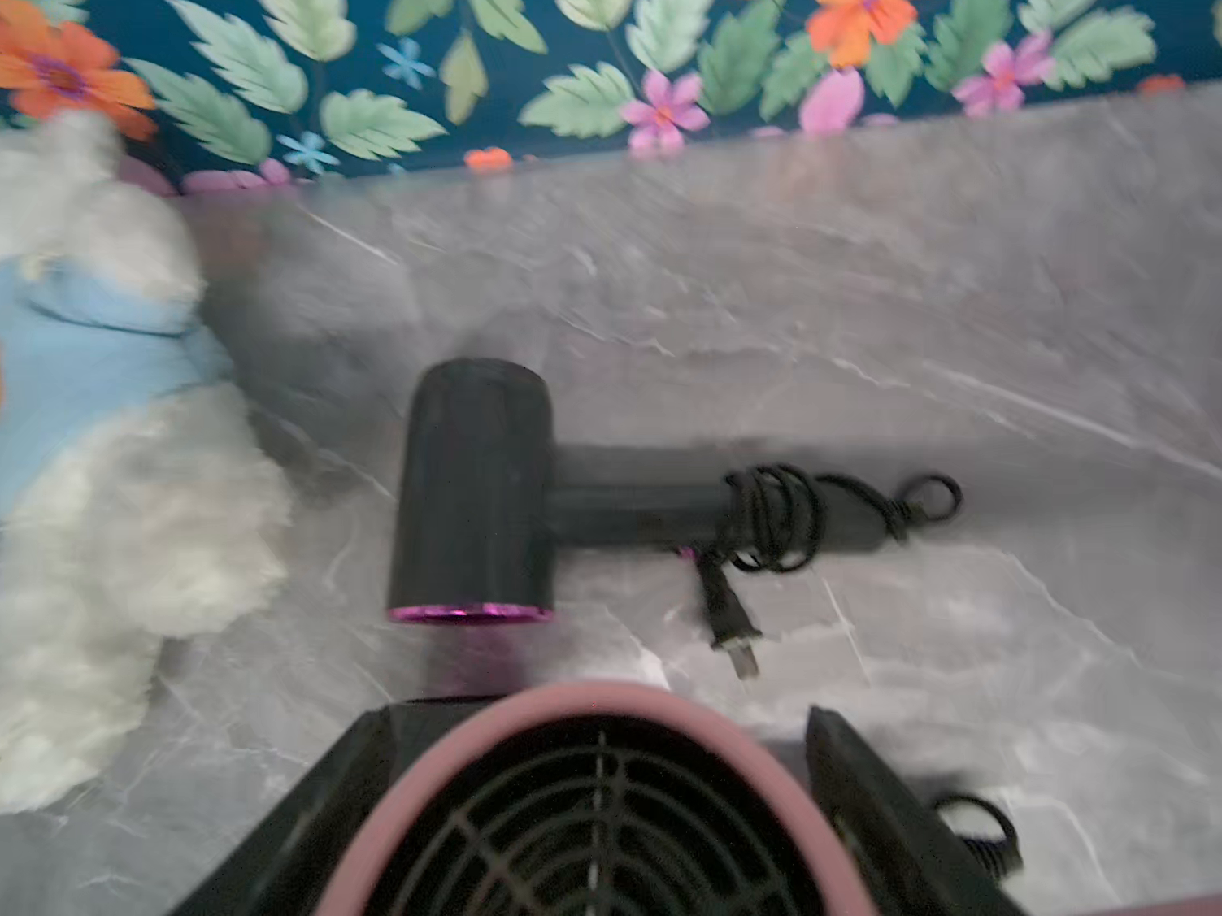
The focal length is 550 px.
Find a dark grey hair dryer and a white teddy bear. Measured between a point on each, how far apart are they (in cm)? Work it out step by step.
Dark grey hair dryer: at (487, 514), depth ≈ 23.4 cm
White teddy bear: at (27, 271), depth ≈ 24.7 cm
Difference across the image ≈ 23.6 cm
Depth difference = 24.7 - 23.4 = 1.3 cm
Straight-line distance = √(difference across the image² + depth difference²) = √(23.6² + 1.3²) = 23.6 cm
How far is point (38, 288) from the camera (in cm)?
24.4
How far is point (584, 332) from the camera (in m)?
0.345
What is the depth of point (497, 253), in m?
0.370
